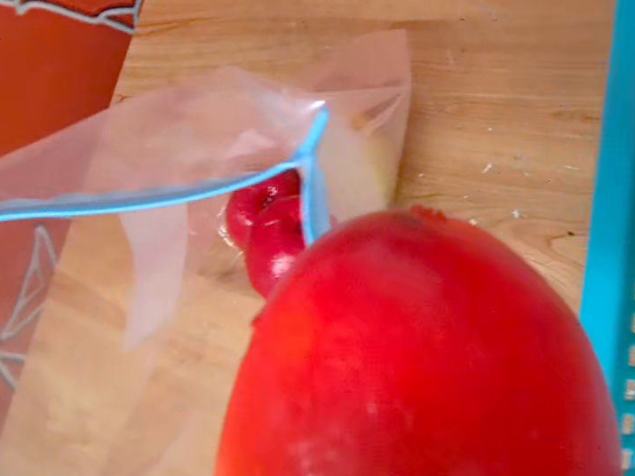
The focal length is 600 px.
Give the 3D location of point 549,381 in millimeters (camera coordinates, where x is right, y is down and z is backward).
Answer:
(26, 15, -66)

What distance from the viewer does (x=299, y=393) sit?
0.068 metres

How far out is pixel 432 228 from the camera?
7.5cm

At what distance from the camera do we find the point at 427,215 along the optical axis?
7.8cm

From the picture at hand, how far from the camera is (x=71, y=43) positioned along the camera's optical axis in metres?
0.648

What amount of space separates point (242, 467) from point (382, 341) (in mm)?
20

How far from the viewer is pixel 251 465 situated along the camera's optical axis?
7.0 cm

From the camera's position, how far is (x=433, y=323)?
0.067 meters

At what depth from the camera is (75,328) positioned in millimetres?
581

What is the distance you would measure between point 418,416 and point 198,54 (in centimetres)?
53.2

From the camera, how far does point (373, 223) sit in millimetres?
78

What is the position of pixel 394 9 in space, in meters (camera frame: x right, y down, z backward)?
(0.057, -0.156, -0.415)

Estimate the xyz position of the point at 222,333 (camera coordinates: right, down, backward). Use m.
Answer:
(-0.065, 0.062, -0.464)

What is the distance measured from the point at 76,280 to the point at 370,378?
576 mm

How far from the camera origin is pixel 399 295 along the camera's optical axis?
2.70 inches

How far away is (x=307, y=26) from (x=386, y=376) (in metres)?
0.440
